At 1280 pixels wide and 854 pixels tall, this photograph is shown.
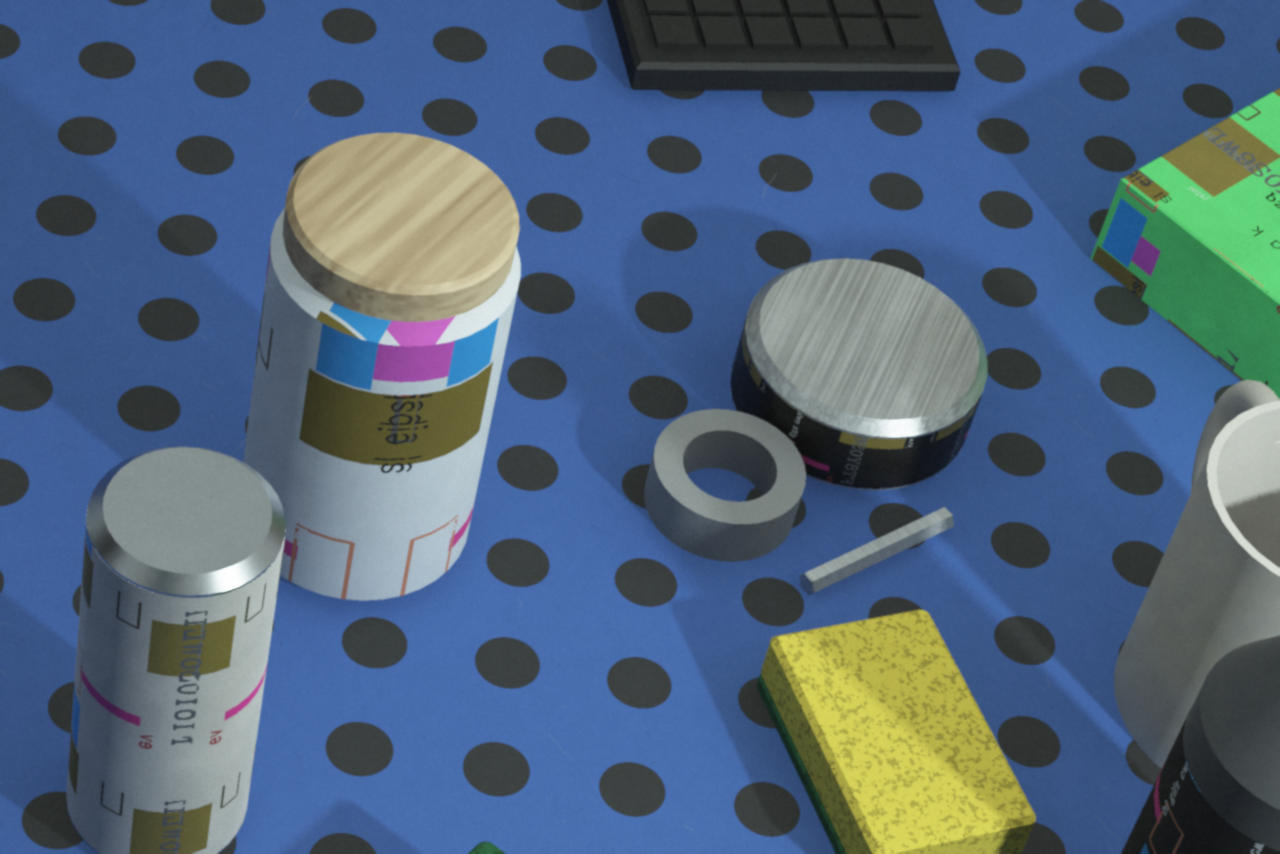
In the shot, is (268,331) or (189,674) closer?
(189,674)

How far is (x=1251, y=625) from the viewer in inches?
37.95

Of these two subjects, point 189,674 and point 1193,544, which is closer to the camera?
point 189,674

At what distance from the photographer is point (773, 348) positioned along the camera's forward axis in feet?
3.521

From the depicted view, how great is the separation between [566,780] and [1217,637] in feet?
0.673

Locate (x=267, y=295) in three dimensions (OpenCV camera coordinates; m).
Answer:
(-0.111, -0.039, 0.947)

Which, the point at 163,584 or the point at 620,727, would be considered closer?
the point at 163,584

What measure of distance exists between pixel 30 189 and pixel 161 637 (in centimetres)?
31.4

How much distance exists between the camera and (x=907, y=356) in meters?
1.082

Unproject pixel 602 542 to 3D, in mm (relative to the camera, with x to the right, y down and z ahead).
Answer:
(-12, 38, 1047)

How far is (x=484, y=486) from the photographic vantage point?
1.055 metres

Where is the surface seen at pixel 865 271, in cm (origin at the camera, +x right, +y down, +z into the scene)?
(7.9, -5.4, 110.7)

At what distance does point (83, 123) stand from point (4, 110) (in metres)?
0.028

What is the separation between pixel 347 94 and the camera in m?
1.177

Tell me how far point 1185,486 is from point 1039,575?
0.076 m

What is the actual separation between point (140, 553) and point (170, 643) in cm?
2.8

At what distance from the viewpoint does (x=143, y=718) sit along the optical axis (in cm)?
87.2

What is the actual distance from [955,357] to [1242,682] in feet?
0.754

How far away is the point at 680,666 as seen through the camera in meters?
1.017

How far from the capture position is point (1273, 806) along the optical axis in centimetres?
87.3

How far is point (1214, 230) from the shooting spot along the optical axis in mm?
1144
